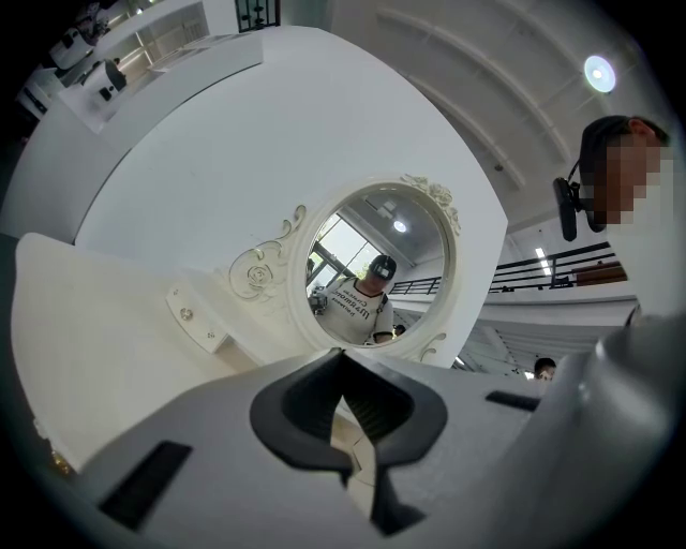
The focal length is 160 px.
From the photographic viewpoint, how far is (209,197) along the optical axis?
390mm

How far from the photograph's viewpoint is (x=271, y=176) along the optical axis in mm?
425

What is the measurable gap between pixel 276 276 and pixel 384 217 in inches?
16.34

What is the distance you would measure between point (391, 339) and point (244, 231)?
1.727 feet

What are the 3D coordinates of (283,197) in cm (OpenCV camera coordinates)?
(-17.1, -21.5, 42.3)

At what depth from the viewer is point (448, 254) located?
1.741ft

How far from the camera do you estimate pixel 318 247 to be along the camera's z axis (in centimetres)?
46.3

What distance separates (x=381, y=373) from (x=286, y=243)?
1.309 ft

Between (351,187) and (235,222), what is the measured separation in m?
0.358

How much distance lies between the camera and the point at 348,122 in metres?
0.502

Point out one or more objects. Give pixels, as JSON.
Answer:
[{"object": "oval mirror", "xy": [375, 269]}]

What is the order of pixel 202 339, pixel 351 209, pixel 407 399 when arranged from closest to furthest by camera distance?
pixel 407 399, pixel 202 339, pixel 351 209

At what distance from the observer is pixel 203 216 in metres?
0.381

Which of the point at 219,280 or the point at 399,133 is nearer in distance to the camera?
the point at 219,280

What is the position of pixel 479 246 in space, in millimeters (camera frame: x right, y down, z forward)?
(589, -113, 563)

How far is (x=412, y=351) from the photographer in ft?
1.422

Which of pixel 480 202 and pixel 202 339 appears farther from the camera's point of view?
pixel 480 202

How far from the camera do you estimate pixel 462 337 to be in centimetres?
51.5
